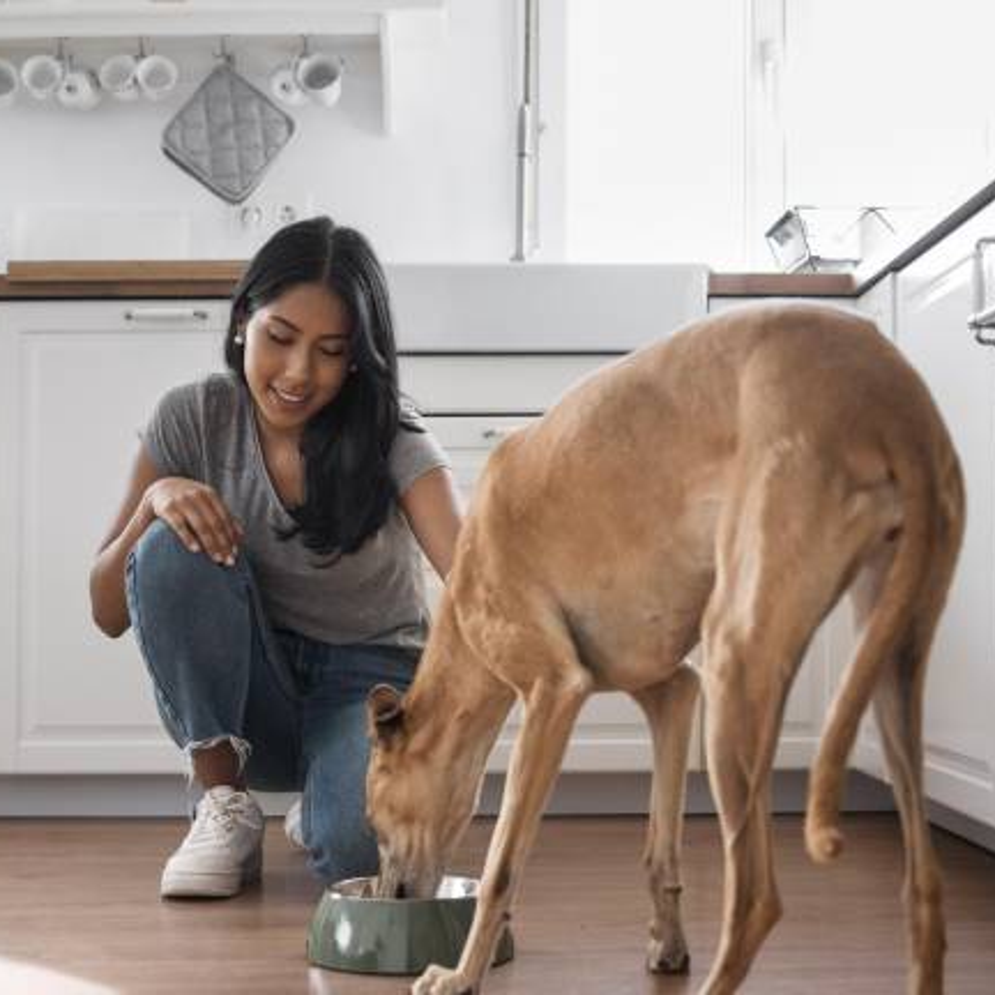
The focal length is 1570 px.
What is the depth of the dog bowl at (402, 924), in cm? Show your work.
Endpoints: (309, 927), (471, 923)
Real span ≈ 16.8 cm
Span in pixels = √((471 - 309)² + (927 - 923)²) = 162 px
Distance from the camera = focal length · real span / span in pixels = 1570 · 16.8 / 162 = 162.8 cm
